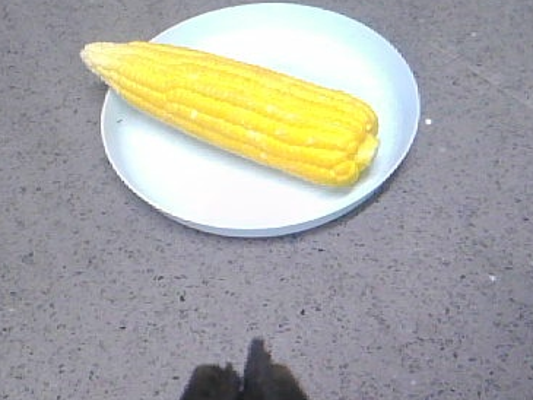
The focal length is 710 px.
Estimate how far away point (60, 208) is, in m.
0.408
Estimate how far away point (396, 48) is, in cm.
46.3
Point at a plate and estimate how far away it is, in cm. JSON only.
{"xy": [206, 187], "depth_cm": 40.0}
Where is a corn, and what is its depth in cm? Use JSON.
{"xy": [297, 126], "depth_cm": 36.9}
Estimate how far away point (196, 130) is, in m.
0.397
